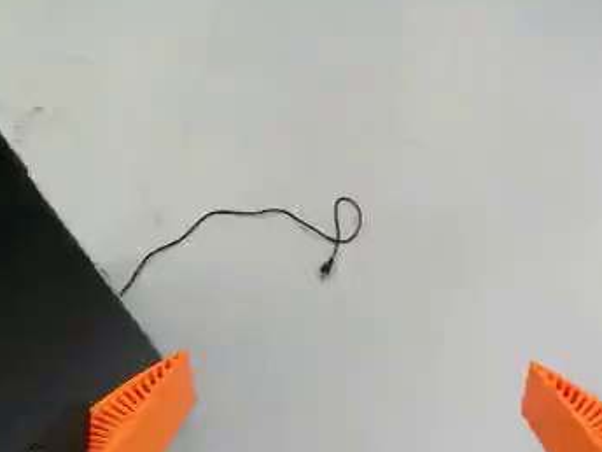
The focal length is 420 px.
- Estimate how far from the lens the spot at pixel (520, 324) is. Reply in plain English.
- From the viewpoint of this photo, the spot at pixel (520, 324) is 1132 millimetres away.
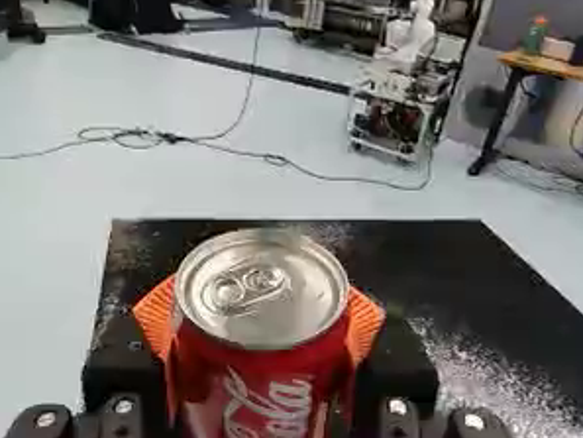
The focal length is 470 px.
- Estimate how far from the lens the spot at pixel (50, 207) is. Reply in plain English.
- From the viewpoint of this photo, the spot at pixel (50, 207) is 1905 millimetres away.
